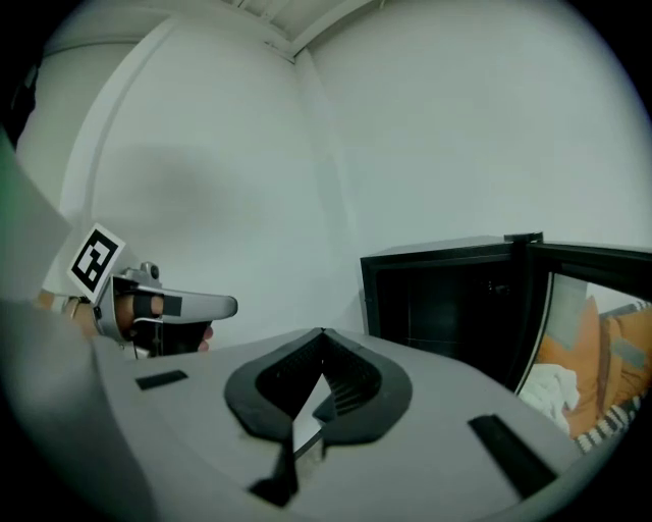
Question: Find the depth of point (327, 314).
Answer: 0.770 metres

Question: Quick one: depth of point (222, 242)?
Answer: 0.431 metres

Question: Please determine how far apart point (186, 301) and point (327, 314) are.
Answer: 0.718 metres

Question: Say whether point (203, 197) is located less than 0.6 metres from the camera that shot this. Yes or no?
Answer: Yes

